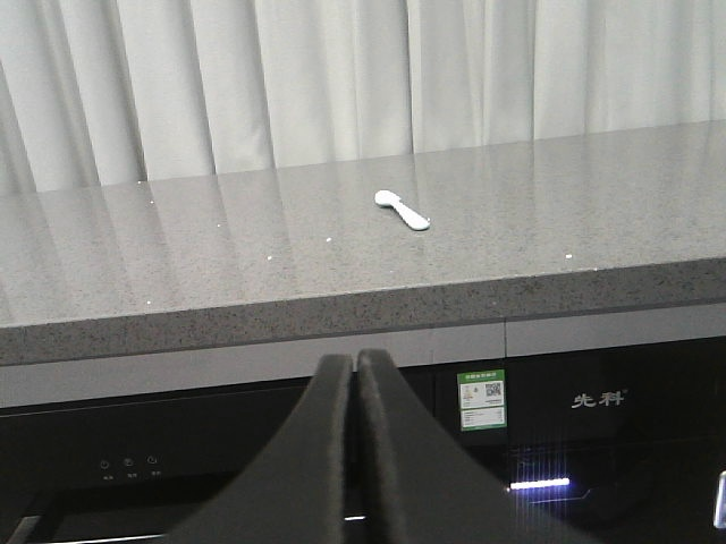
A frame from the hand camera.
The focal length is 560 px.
Q1. Is the surface at (509,212) at a shallower depth than the surface at (79,58)? (Y/N)
A1. Y

Q2. Please report how much more distance separates the camera from the surface at (58,76) than from the surface at (594,374). No need to be exact. Use a full sentence.
A2. Subtracting the depth of the surface at (594,374) from that of the surface at (58,76) gives 58 centimetres.

Q3. Depth of the surface at (245,62) from the viewer? No need to be exact. Use a full sentence.
A3. The z-distance from the camera to the surface at (245,62) is 105 centimetres.

Q4. What distance is the surface at (35,47) from the camera at? No need to be exact. Use a full sentence.
A4. The camera sees the surface at (35,47) at a depth of 109 centimetres.

Q5. How far does the camera sit from the surface at (418,50)? No need to be exact. Use a full sentence.
A5. The surface at (418,50) sits 103 centimetres from the camera.

